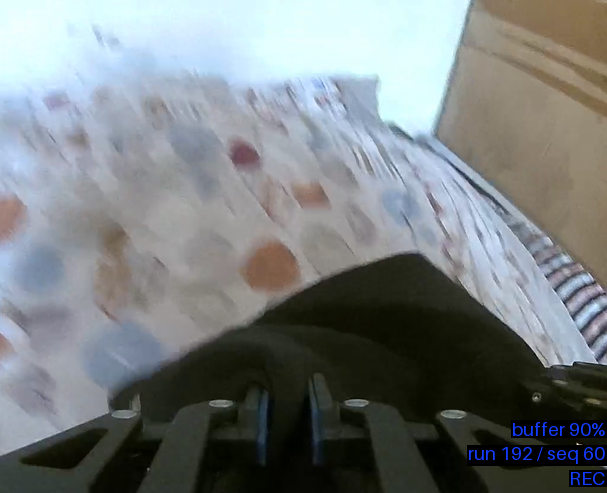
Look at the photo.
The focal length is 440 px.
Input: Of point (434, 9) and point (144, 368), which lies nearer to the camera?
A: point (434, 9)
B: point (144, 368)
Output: B
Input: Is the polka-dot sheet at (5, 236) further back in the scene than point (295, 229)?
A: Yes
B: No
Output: B
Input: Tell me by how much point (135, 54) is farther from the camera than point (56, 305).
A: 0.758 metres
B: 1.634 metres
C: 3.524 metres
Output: A
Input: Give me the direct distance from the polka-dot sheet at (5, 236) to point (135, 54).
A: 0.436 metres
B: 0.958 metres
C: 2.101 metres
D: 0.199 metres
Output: B
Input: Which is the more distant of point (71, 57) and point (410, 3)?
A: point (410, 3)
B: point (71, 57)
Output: A
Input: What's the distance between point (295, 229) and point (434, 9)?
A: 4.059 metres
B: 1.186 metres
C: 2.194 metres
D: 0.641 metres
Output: B
